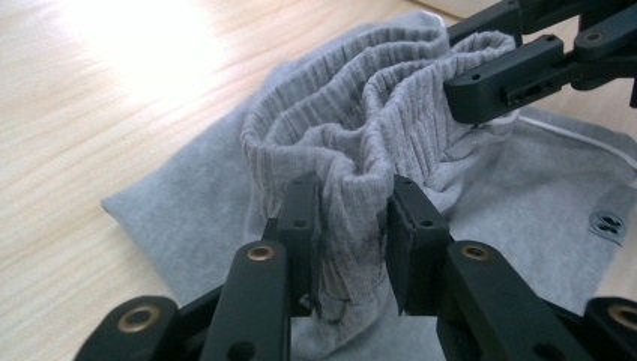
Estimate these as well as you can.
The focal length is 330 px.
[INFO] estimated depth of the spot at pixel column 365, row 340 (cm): 12.6
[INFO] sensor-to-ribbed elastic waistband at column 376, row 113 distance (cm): 10.5
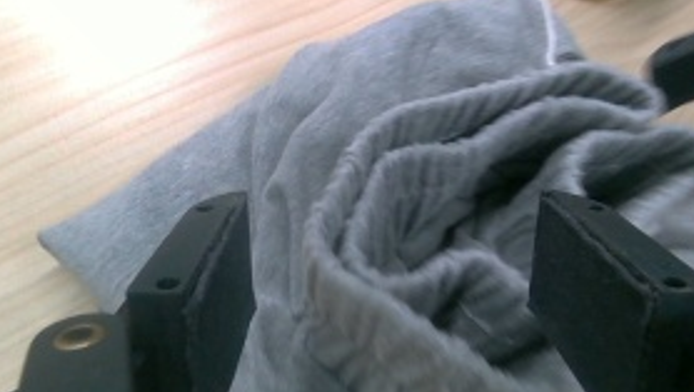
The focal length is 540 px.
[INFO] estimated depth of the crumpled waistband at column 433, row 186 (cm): 14.0
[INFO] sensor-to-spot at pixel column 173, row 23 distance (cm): 25.1
